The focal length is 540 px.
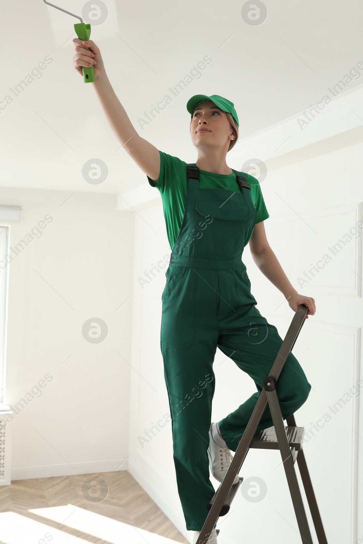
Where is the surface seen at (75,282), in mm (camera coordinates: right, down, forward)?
(-1061, 100, 5339)

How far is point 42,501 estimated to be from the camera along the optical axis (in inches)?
184

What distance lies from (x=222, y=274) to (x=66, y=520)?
11.9 ft

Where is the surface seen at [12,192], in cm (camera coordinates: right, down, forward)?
(-162, -77, 510)

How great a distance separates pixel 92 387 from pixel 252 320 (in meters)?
4.23

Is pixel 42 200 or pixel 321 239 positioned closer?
pixel 321 239

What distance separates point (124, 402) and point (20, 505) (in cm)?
141

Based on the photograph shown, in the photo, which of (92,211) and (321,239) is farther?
(92,211)

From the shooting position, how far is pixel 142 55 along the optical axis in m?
1.91

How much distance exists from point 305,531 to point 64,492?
404cm

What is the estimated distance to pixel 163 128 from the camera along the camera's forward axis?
282 cm

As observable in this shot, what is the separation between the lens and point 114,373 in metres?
5.52

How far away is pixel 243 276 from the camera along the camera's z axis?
60.2 inches

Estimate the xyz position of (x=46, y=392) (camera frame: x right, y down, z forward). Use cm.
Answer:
(-133, 119, 529)

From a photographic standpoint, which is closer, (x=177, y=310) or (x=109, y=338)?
(x=177, y=310)

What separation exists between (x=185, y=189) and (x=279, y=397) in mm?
618

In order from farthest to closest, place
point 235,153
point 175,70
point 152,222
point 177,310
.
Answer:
point 152,222
point 235,153
point 175,70
point 177,310

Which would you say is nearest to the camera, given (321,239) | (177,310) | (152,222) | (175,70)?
(177,310)

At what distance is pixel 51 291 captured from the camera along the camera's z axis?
17.3 feet

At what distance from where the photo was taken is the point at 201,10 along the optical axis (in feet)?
5.12

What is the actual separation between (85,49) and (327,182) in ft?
5.55

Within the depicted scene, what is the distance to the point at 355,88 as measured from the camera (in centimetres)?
213

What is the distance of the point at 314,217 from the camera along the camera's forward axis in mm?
2674
